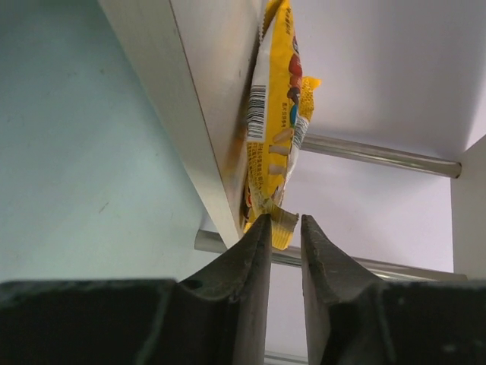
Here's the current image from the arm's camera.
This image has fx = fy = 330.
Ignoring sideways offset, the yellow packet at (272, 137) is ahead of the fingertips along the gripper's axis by 0.04 m.
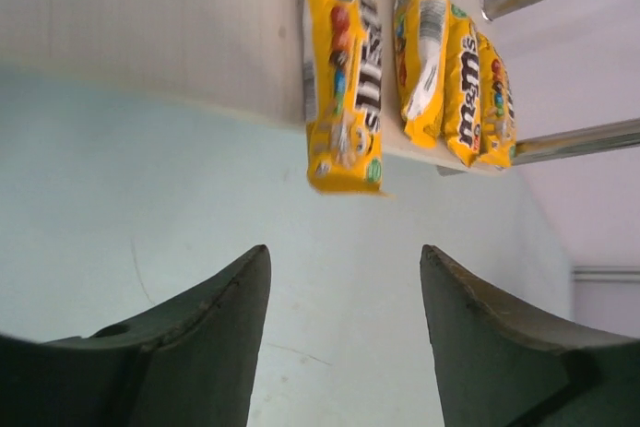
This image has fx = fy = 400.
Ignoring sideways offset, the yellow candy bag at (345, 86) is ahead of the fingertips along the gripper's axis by 0.09 m.
